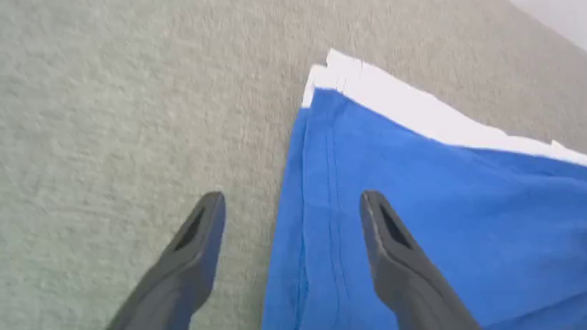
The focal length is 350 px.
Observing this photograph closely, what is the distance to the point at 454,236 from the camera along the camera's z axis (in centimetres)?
20.8

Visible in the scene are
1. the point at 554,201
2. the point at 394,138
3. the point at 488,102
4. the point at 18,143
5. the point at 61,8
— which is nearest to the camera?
the point at 18,143

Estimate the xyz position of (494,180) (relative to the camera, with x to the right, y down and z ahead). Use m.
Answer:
(0.131, 0.010, 0.226)

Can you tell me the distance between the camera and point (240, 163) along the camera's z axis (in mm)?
173

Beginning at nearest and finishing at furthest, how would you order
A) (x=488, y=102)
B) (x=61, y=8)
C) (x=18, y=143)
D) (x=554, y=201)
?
(x=18, y=143)
(x=61, y=8)
(x=554, y=201)
(x=488, y=102)

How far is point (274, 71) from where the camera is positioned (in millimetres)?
196

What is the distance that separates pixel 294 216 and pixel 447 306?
0.363 ft

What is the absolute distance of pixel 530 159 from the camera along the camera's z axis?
0.258 m

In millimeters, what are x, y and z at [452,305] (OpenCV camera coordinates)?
(30, 27, 67)

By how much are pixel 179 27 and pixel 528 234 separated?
24.8 centimetres

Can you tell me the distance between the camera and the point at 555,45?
0.415 meters

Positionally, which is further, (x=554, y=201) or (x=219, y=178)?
(x=554, y=201)

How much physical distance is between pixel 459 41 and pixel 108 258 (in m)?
0.303

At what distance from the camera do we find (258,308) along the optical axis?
16.3 centimetres

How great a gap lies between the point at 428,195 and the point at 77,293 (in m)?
0.178

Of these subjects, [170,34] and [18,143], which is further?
[170,34]

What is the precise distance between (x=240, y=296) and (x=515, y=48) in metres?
0.358

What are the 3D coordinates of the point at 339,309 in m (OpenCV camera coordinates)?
(0.021, 0.067, 0.165)

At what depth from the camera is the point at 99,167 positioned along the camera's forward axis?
149mm

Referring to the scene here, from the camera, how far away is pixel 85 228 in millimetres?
143

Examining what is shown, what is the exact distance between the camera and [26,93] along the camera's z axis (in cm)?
14.5

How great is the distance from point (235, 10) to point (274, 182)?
0.103 meters

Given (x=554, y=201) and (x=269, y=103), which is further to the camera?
(x=554, y=201)
